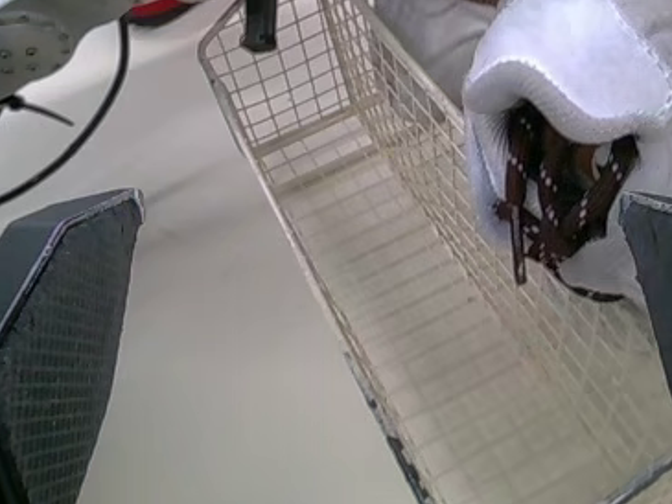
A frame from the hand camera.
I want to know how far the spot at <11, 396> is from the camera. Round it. The camera is 0.07 m from the spot at <11, 396>.
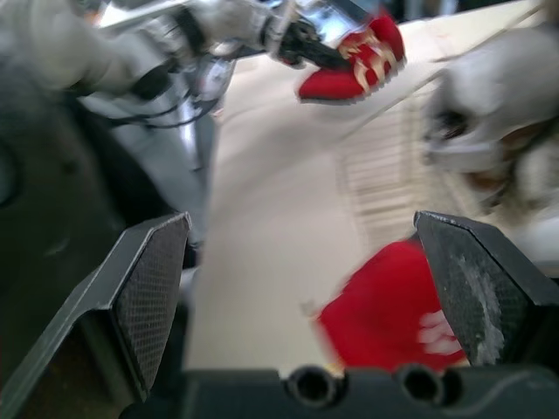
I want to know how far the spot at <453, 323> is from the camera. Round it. The camera is 0.08 m from the spot at <453, 323>.
